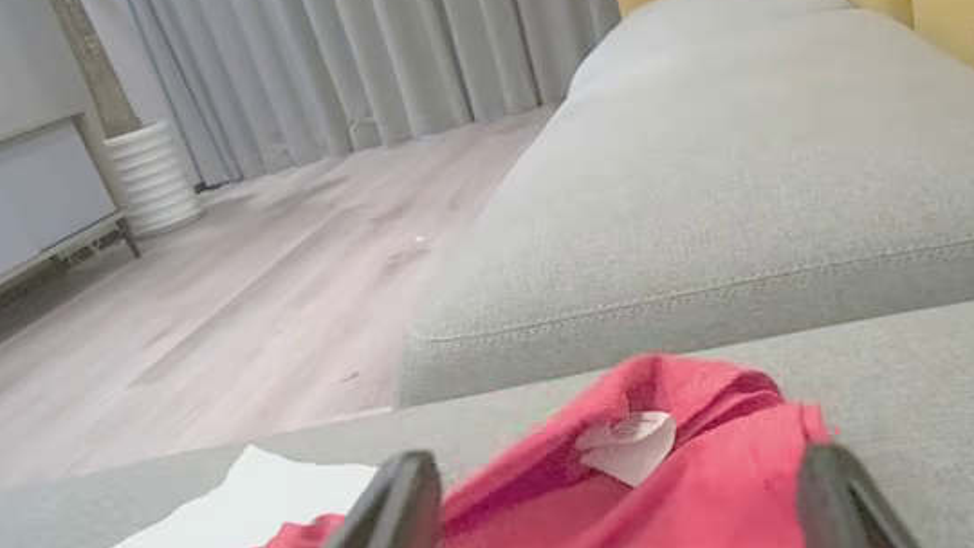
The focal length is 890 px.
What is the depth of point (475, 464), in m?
0.37
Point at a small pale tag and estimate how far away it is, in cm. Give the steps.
Location: (624, 447)
Edges: (588, 465), (675, 436)
Span in the image = √((675 - 588)² + (465 - 436)²) = 92 px
Actual span ≈ 3.1 cm
Depth = focal length · actual span / span in the image = 890 · 3.1 / 92 = 30.0 cm
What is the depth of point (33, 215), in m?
2.54
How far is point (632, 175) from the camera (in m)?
0.76
